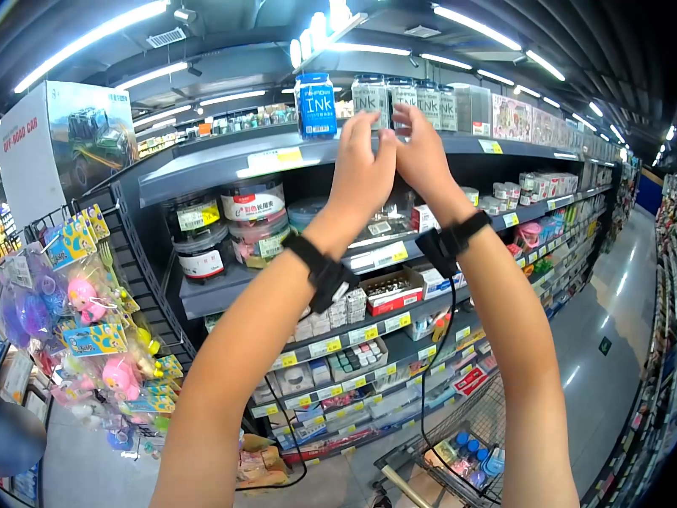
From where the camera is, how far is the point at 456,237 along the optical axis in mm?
274

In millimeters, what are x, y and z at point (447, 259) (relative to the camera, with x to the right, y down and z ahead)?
(142, 8, 321)

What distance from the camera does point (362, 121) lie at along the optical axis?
11.83 inches

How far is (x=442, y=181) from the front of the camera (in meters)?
0.28

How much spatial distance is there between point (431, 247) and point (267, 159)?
271 millimetres

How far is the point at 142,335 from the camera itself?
1.098 feet

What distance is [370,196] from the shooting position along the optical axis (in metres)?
0.28

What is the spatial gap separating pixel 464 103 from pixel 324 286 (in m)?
0.57

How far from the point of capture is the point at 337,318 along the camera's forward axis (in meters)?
0.66

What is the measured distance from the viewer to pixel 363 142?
0.28m

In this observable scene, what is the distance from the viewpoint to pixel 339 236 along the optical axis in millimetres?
274

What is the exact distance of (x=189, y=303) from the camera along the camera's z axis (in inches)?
16.67

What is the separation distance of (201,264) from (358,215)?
315mm

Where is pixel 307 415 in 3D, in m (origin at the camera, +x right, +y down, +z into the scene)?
(-0.108, 0.612, 0.851)

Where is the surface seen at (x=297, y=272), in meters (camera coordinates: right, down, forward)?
(-0.042, 0.018, 0.263)
